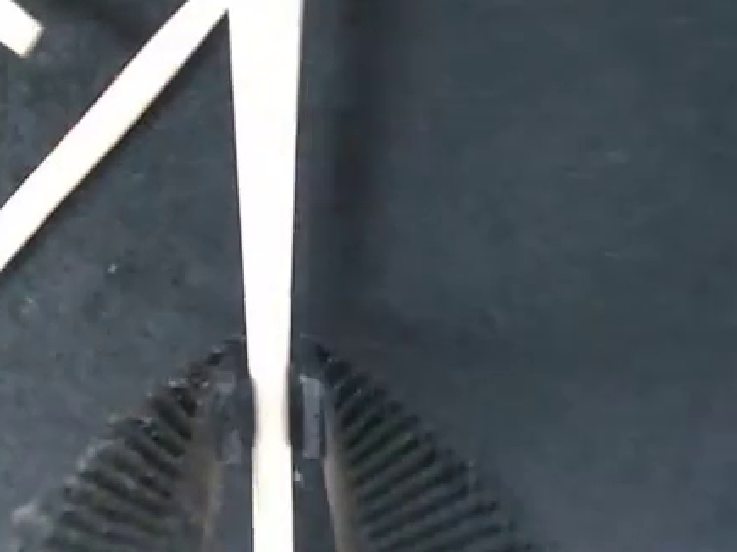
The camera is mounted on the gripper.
(1) Find the depth of the point at (x=375, y=415).
[A] 19.6 inches
[B] 4.4 inches
[C] 41.4 inches
[D] 9.2 inches
Solution: B
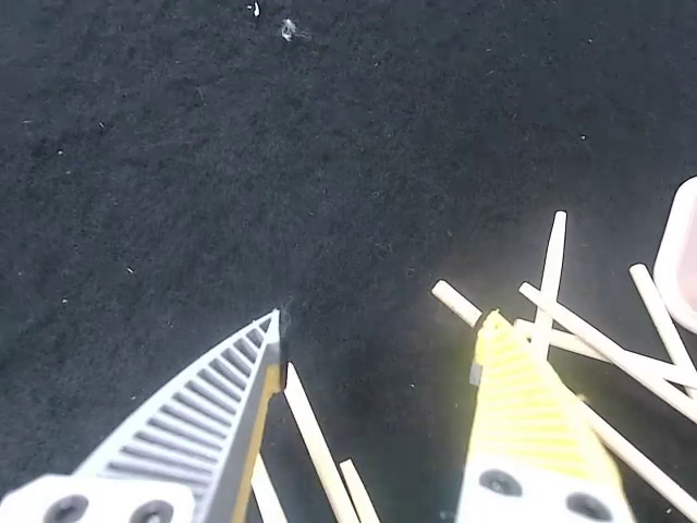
(2) Find the depth of the point at (x=197, y=464).
[A] 2.3 inches
[B] 3.4 inches
Solution: B
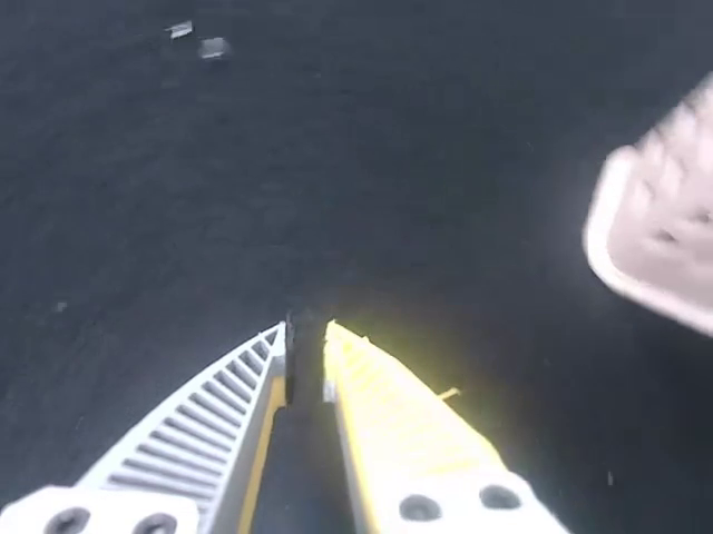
(3) Find the depth of the point at (x=187, y=43).
[A] 4.4 inches
[B] 8.6 inches
[C] 16.7 inches
Solution: B
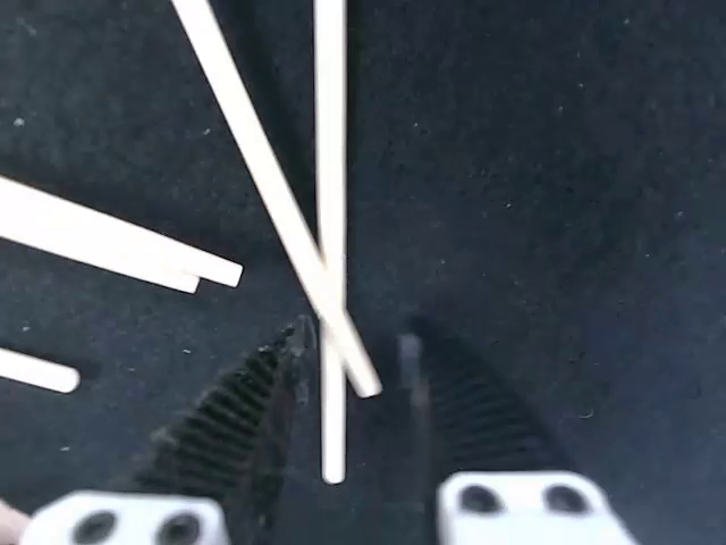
(4) Find the depth of the point at (x=382, y=395).
[A] 5.9 inches
[B] 3.5 inches
Solution: A
